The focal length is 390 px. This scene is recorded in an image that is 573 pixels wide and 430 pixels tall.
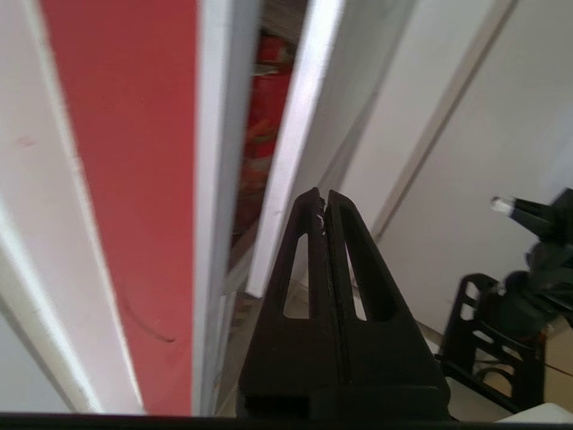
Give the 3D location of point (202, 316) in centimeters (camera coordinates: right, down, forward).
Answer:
(-11.6, 14.0, 53.4)

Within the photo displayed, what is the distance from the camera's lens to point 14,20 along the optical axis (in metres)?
0.320

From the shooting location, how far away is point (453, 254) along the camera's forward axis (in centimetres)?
117.9

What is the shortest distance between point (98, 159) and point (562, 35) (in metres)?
0.843

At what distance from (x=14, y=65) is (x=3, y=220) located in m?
0.164

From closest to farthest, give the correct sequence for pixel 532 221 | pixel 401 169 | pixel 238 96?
pixel 238 96, pixel 532 221, pixel 401 169

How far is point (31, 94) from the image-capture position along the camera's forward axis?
0.360m

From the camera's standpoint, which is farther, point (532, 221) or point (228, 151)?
point (532, 221)

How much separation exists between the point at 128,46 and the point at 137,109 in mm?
54

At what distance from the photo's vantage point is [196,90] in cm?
29.2

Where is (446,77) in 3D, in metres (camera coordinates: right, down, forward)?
(0.354, -0.304, 0.861)

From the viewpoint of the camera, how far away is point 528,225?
492 millimetres

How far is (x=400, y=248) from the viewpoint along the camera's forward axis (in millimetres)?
1246

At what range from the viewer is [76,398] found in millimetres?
774

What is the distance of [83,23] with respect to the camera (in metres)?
0.303

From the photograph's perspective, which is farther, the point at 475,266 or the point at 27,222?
the point at 475,266

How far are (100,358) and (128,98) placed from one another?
56.7cm

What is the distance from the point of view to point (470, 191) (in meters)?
1.018

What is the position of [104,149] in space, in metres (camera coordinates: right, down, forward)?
(-0.185, -0.067, 0.393)

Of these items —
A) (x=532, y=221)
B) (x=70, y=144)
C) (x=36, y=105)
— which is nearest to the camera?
(x=36, y=105)

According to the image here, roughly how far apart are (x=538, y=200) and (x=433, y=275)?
412 mm

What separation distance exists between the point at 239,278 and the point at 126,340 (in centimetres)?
32.1
